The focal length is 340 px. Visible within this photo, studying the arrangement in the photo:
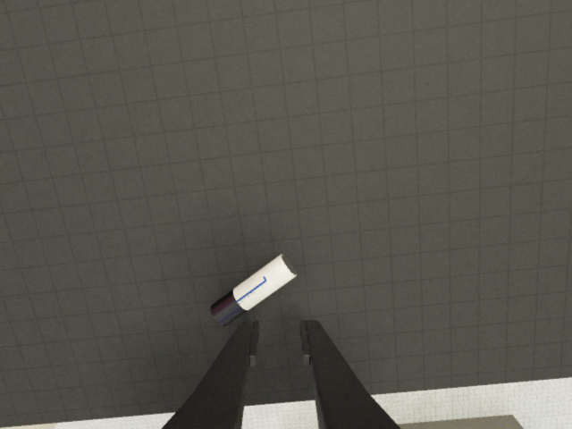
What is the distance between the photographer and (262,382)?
20.9 cm

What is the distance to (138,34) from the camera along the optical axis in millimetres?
166

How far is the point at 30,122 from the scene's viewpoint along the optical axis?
176 millimetres

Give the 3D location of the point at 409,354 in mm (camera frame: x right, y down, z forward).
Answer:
(74, 84, 203)

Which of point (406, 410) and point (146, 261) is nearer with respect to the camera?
point (146, 261)

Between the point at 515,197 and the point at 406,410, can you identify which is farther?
the point at 406,410

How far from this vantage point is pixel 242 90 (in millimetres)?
171

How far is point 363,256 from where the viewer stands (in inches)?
7.45

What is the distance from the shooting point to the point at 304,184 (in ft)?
0.593

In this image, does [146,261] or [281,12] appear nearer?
[281,12]

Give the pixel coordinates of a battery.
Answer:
[253, 290]

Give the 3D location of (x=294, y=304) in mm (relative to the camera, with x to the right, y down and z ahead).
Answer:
(5, 52, 197)

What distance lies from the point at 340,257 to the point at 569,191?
0.411ft

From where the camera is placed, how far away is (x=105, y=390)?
0.695ft

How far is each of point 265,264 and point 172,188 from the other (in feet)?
0.218

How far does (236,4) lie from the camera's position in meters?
0.162

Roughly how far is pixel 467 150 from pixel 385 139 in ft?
0.142

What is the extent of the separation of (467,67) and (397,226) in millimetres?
86
